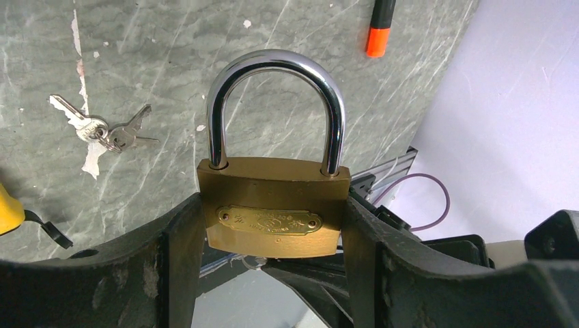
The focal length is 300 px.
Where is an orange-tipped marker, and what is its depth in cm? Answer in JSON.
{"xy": [380, 22], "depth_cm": 32.9}
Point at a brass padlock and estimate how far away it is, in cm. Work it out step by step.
Location: (274, 198)
Edges: (209, 153), (341, 153)
Size in pixels = 341 - 209 = 132 px
Actual size ≈ 5.5 cm
Distance = focal length * actual size / size in pixels = 300 * 5.5 / 132 = 12.5 cm
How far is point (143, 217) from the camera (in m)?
0.27
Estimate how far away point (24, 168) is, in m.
0.19
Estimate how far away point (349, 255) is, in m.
0.12
